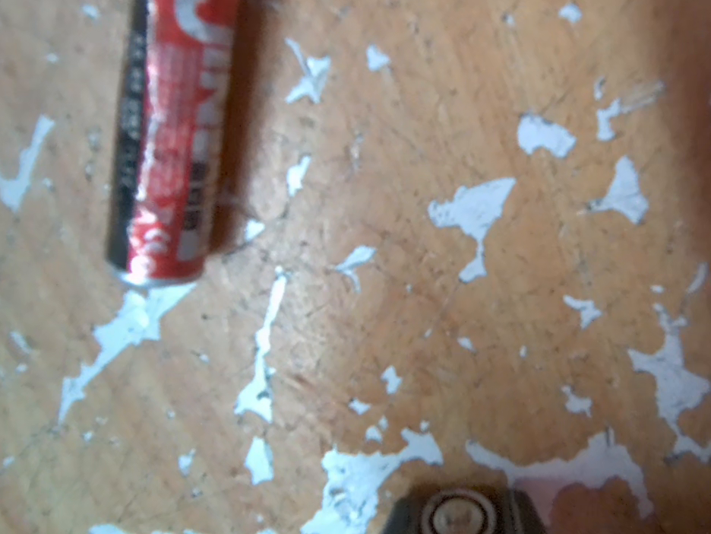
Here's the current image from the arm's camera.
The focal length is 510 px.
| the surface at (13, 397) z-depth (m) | 0.109 |
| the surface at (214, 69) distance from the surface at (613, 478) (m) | 0.091 |
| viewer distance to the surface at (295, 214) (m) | 0.086 |
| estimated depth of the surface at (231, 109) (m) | 0.082 |
